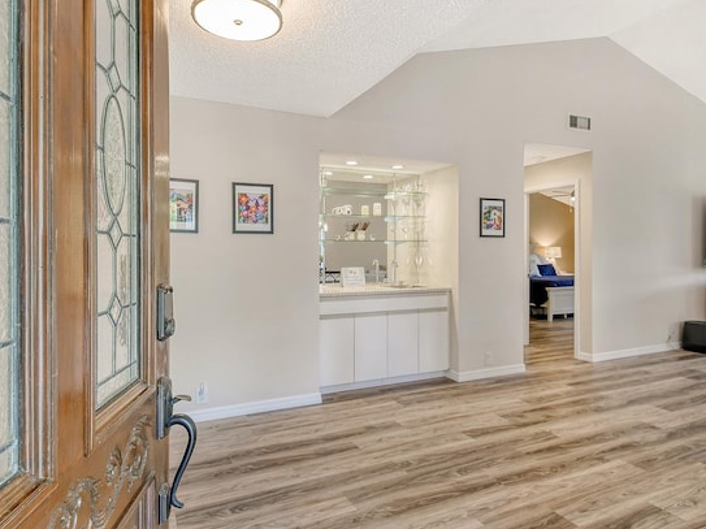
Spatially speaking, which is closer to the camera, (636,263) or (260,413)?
(260,413)

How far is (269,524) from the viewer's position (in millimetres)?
1995

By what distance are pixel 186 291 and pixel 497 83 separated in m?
3.69

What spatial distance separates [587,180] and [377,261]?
9.17 feet

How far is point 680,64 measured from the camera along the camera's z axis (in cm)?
533

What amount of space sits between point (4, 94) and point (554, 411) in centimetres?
398

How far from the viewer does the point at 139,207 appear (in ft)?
2.42

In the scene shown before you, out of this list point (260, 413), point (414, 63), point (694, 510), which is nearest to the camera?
point (694, 510)

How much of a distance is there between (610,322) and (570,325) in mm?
2509

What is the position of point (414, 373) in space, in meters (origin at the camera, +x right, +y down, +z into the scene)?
(0.60, 1.09, 4.23)

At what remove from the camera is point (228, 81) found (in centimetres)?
287

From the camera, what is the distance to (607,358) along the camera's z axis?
5252mm

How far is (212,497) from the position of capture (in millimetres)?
2219

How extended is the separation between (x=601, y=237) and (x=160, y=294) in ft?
18.3

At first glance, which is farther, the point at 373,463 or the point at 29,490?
the point at 373,463

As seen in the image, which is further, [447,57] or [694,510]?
[447,57]

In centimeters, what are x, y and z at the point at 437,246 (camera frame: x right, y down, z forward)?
(90, -20, 455)

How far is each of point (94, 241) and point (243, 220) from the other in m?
2.92

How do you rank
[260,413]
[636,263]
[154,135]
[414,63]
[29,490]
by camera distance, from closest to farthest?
[29,490], [154,135], [260,413], [414,63], [636,263]

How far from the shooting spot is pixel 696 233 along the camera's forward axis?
5.98 m

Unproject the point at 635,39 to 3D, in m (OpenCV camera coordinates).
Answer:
(3.24, -2.59, 4.99)

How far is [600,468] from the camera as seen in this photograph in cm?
260

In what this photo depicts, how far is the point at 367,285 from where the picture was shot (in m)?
4.57
